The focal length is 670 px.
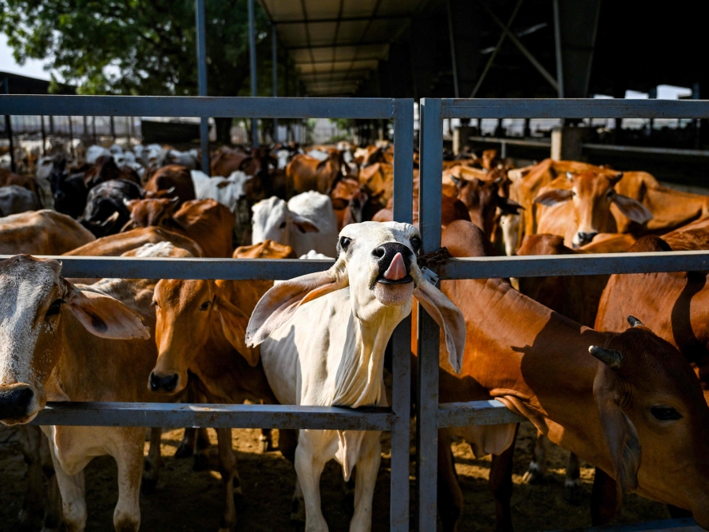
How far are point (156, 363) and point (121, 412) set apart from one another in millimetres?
1187

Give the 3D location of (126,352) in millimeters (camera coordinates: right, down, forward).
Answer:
(-1237, 470, 3605)

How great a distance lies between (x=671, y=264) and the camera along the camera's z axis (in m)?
2.72

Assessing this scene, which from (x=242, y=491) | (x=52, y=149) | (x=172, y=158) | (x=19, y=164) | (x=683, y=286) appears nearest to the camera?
(x=683, y=286)

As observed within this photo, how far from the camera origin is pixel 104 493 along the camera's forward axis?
175 inches

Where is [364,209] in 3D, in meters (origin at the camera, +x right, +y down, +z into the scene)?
(0.14, -0.77, 9.18)

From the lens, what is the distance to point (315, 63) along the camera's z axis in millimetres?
33033

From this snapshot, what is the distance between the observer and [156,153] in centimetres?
2161

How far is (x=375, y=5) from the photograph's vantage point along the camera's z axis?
19546 millimetres

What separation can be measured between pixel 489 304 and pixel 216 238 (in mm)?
4819

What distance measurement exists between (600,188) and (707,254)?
4262 mm

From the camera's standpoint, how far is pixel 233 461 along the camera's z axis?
4143mm

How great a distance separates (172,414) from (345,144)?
84.3ft

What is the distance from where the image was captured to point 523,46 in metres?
15.4

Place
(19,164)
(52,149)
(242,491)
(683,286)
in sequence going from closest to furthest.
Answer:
(683,286) < (242,491) < (19,164) < (52,149)

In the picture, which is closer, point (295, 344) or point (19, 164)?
point (295, 344)

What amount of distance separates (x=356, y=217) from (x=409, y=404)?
6451mm

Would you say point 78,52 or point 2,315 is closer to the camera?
point 2,315

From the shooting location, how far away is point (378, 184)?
12.6 metres

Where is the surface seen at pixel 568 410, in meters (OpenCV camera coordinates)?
(0.88, 0.59, 2.76)

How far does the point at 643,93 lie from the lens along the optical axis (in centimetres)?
3978

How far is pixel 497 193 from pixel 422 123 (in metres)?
5.13

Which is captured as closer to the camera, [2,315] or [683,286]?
[2,315]
